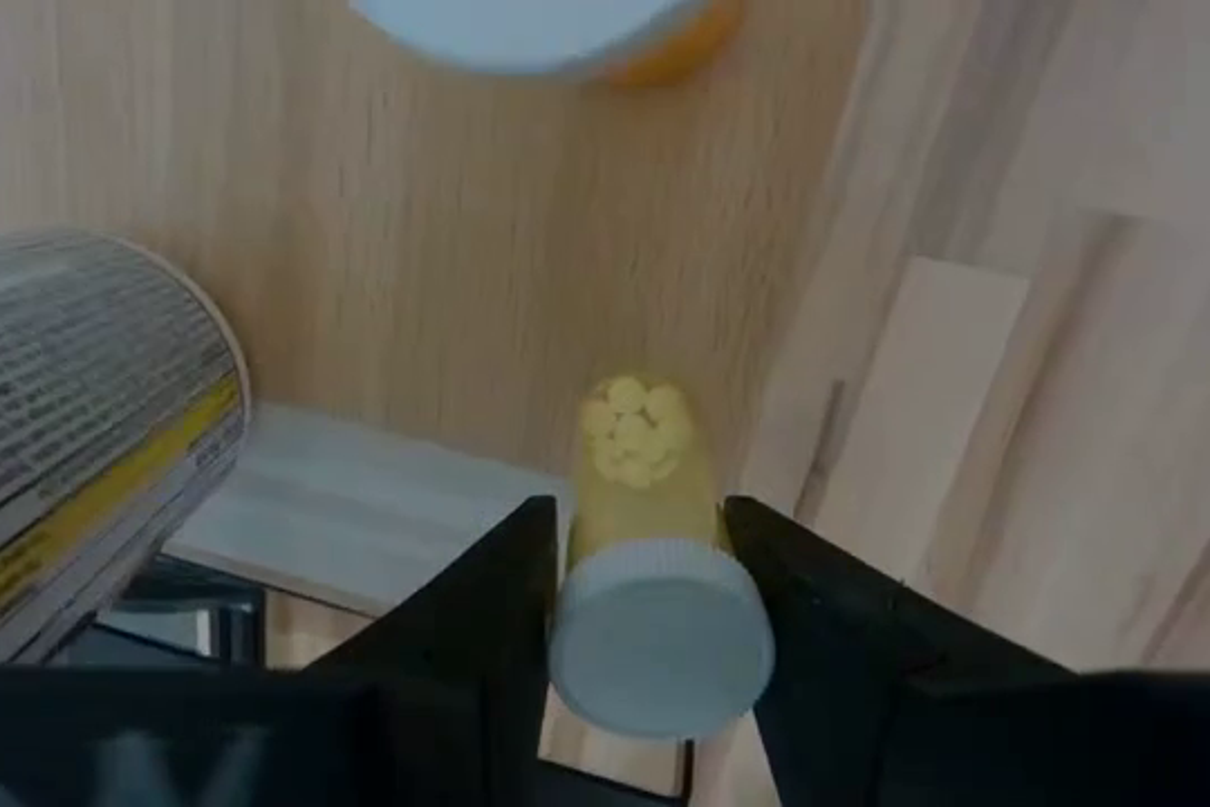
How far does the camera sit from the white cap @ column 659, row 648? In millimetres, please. 80 mm.
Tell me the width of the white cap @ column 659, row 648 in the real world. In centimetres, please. Somewhere near 2.4 cm.
